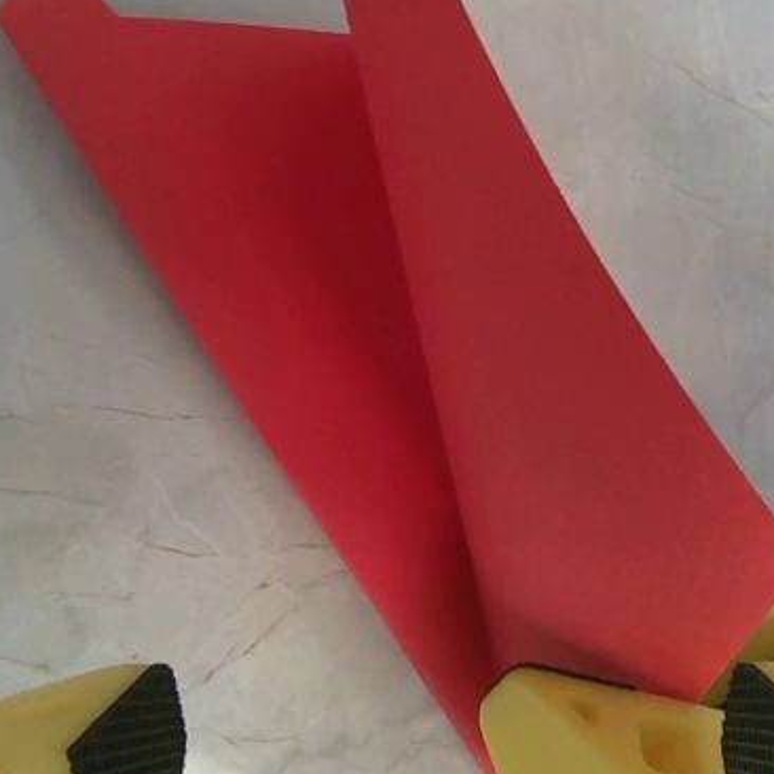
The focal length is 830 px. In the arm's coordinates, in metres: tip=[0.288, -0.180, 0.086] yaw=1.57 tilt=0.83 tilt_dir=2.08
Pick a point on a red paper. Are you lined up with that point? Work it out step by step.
Red paper: at (341, 204)
Spot straight below the gripper: (173, 574)
Gap right in the picture ~ 0.031 m
Gap up in the picture ~ 0.064 m
Picture right, in the arm's axes = (cos(yaw), sin(yaw)) = (cos(1.57), sin(1.57)) = (0.001, 1.000)
Picture up, in the arm's axes = (-sin(yaw), cos(yaw)) = (-1.000, 0.001)
Move = gap right * picture right + gap up * picture up = 0.031 * (0.001, 1.000) + 0.064 * (-1.000, 0.001) = (-0.064, 0.031) m
Target = tip + move = (0.288, -0.180) + (-0.064, 0.031) = (0.224, -0.149) m
Distance to move = sqrt((-0.064)**2 + 0.031**2) = 0.071 m
Lined up (within 0.02 m)? 0.071 >= 0.02, so no
